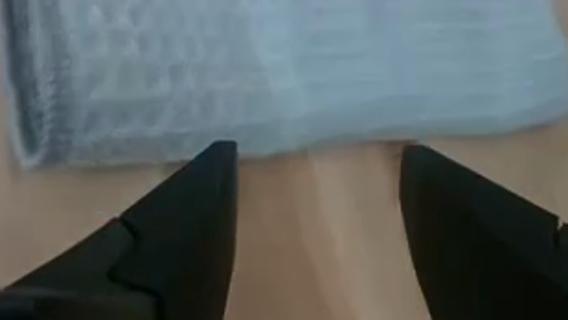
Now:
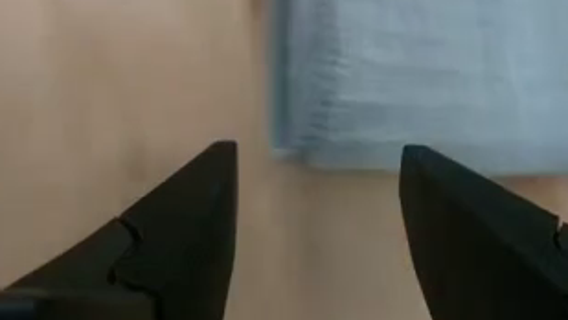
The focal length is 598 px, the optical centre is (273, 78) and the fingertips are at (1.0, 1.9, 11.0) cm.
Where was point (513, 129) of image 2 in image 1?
[265, 110]
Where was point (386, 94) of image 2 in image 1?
[135, 92]
